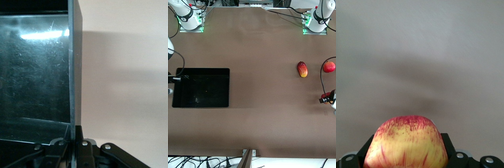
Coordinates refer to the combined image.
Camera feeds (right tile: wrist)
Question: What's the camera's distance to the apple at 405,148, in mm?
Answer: The camera is 104mm from the apple at 405,148.

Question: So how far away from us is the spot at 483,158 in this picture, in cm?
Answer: Looks like 10.9cm.

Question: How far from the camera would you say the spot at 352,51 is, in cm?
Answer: Around 27.7cm.

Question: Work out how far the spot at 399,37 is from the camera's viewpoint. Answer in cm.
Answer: Looks like 26.8cm.

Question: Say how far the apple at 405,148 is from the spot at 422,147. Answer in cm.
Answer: That's roughly 1.1cm.

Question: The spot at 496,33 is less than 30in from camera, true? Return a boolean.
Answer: True

